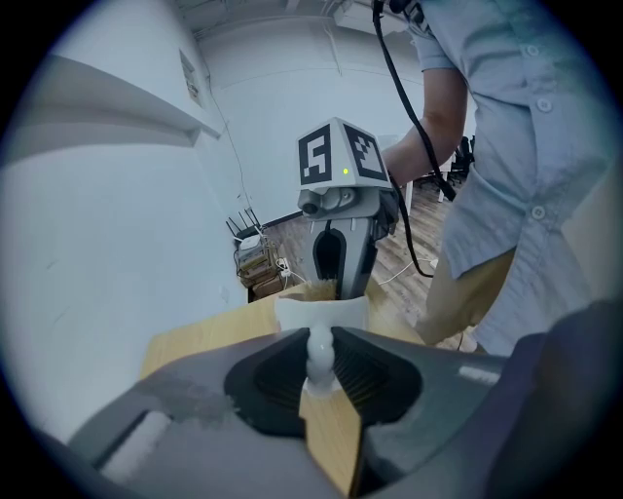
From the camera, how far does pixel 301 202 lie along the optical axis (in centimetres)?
15.4

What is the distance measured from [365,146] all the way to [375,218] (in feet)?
0.230

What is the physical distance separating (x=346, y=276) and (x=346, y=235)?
0.135 feet

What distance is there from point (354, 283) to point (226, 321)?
0.272 m

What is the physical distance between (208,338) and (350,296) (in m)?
0.288

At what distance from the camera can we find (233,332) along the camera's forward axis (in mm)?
232

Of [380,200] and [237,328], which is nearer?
[380,200]

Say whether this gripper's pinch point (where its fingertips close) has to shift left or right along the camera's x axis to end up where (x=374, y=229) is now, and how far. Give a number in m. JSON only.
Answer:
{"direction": "right", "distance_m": 0.051}

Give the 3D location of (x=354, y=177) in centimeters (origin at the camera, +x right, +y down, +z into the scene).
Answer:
(3.1, -5.7, 10.2)

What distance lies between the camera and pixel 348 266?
140 mm

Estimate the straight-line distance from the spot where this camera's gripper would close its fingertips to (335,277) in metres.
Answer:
0.069

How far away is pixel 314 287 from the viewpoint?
14.9 centimetres

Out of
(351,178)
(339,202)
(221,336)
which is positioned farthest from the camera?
(221,336)

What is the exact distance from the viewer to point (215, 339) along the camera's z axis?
0.737ft

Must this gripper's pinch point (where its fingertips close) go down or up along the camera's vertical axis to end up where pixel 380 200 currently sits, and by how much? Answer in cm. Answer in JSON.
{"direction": "up", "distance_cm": 10.1}

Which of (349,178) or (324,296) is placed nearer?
(349,178)

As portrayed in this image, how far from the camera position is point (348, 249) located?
142mm

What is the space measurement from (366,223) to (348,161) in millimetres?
57

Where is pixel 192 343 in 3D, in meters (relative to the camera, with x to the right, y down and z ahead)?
(-0.251, 0.187, 0.221)

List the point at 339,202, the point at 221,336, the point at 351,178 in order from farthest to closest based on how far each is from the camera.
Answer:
the point at 221,336 → the point at 339,202 → the point at 351,178

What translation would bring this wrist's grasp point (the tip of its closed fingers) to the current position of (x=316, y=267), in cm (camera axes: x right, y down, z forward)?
(-0.5, -3.6, 6.7)

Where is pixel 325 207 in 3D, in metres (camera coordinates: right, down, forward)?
(0.012, -0.048, 0.150)

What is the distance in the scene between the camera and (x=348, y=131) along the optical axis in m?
0.107

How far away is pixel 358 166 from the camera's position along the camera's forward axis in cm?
10.6

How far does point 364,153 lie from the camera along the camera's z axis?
0.112 meters

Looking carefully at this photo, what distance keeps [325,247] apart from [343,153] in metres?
0.105
